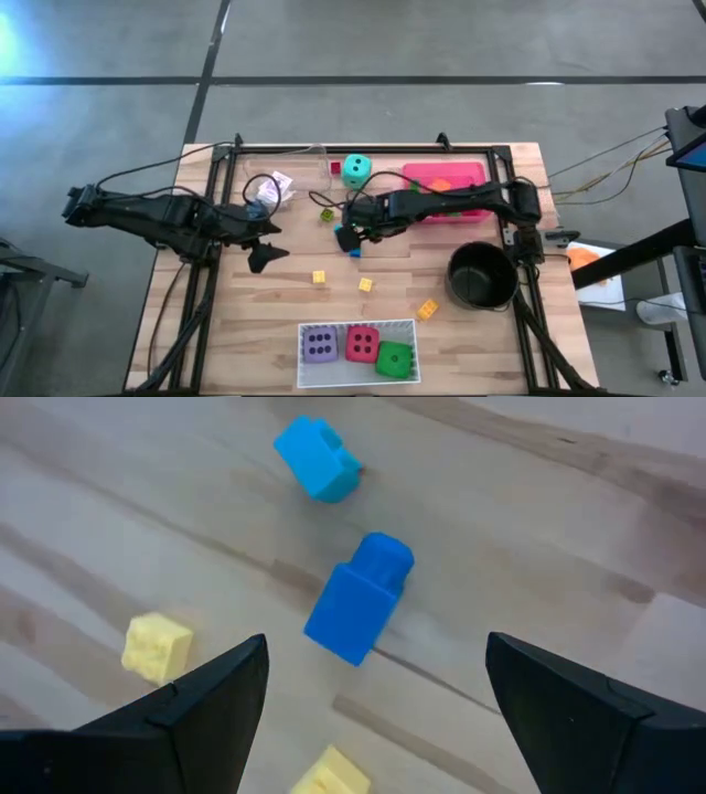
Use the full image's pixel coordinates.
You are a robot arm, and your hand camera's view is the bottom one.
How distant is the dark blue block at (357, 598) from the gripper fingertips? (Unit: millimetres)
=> 55 mm
